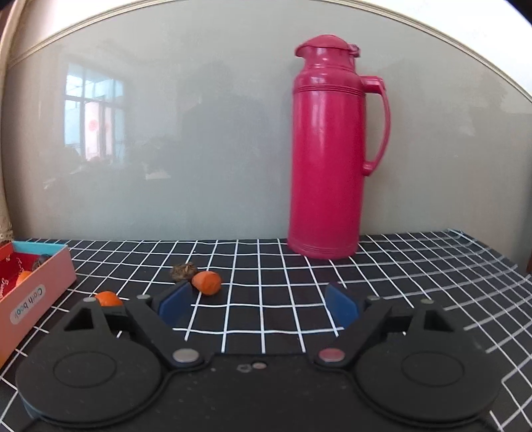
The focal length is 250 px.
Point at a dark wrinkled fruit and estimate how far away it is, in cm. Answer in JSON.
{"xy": [182, 271], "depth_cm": 31.9}
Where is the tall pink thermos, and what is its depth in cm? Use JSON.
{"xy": [328, 149], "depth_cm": 36.5}
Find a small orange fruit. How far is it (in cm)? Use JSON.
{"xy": [206, 282], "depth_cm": 30.0}
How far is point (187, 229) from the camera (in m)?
0.508
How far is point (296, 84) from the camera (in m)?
0.363
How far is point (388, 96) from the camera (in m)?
0.441
